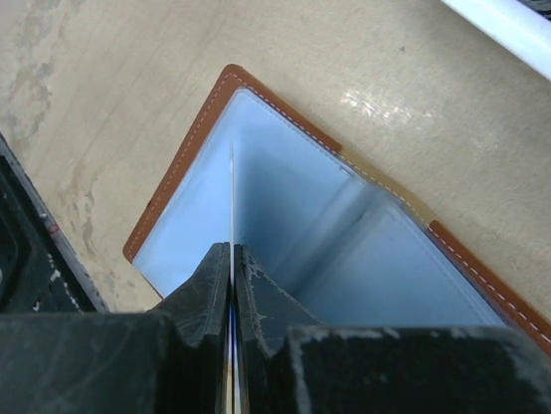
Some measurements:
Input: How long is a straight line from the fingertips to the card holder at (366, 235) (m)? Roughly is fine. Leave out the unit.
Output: 0.04
